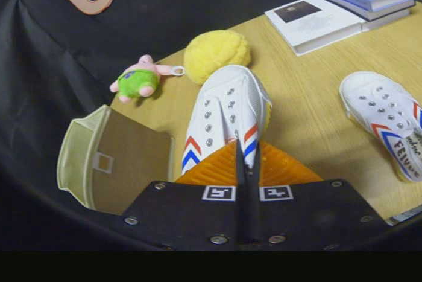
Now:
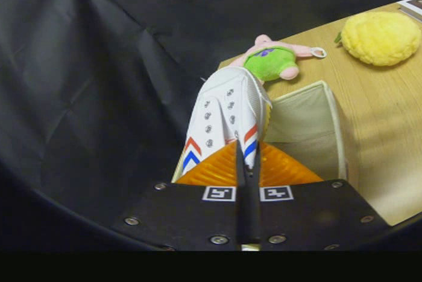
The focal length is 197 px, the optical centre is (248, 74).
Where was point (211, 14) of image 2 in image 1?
[112, 34]
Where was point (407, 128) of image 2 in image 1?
hidden
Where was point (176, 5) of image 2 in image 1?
[88, 27]
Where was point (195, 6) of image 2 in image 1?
[100, 28]
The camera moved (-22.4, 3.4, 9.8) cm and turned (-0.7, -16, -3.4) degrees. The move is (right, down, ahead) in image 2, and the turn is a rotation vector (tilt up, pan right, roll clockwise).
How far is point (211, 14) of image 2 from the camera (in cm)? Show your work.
Same point in image 1: (112, 34)
Lens distortion: too large to triangulate
Depth ≈ 75.2 cm
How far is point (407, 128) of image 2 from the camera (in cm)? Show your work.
Same point in image 1: hidden, so can't triangulate
Depth ≈ 22.4 cm
